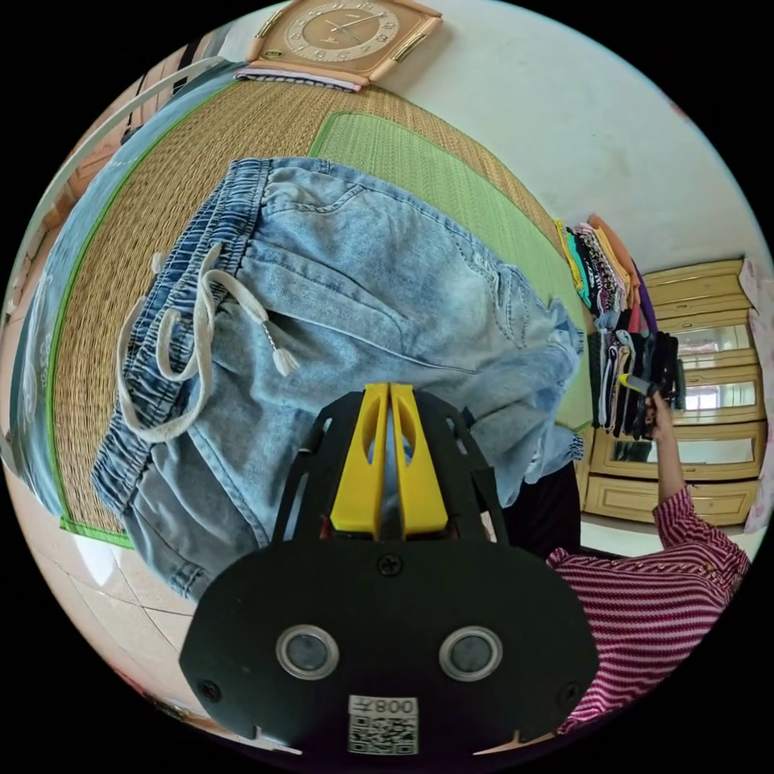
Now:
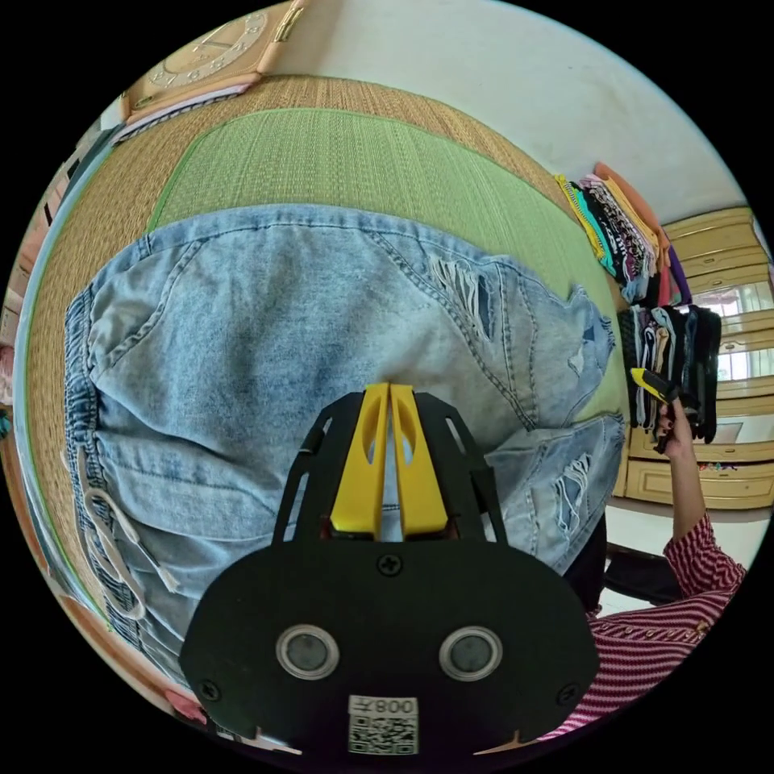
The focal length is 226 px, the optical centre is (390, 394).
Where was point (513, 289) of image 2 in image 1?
[516, 287]
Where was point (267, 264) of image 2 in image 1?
[402, 222]
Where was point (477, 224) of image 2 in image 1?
[498, 243]
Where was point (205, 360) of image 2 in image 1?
[374, 252]
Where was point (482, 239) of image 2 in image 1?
[499, 252]
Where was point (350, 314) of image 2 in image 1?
[442, 265]
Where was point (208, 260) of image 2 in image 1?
[368, 203]
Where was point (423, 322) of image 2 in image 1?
[473, 284]
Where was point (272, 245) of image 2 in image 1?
[403, 214]
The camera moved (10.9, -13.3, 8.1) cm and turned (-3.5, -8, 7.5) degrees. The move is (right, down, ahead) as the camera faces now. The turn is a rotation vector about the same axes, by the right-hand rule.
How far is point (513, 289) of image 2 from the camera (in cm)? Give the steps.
Match in image 1: (516, 287)
Lens distortion: too large to triangulate
Depth by eye ≈ 24.6 cm
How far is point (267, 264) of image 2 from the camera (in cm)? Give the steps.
Match in image 1: (402, 222)
Lens distortion: too large to triangulate
Depth by eye ≈ 13.7 cm
